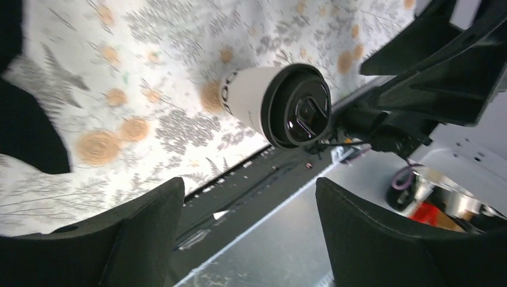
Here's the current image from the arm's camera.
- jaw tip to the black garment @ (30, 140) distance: 20.5 cm.
